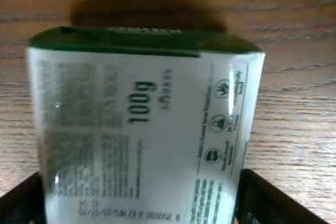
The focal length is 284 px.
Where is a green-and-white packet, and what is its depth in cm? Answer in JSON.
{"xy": [144, 137], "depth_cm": 6.9}
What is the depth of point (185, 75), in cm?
6.5
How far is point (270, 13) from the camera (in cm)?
8.7
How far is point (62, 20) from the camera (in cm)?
9.0
